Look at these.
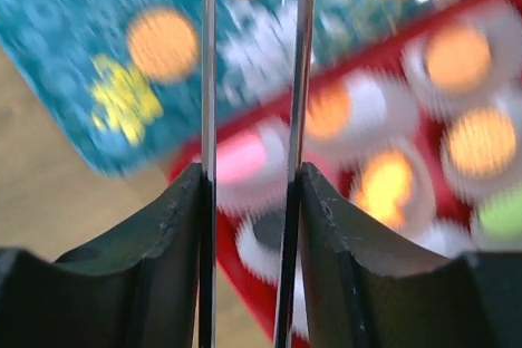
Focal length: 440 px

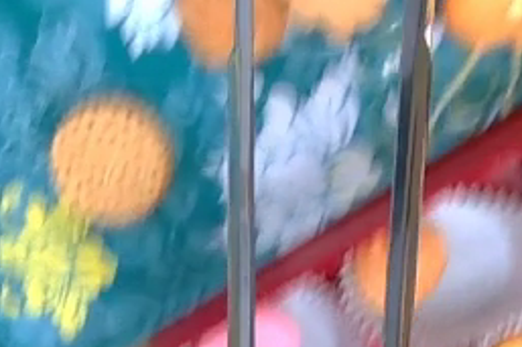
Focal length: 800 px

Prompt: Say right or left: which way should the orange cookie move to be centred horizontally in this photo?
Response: Right

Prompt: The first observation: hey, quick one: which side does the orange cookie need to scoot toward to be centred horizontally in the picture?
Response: Right

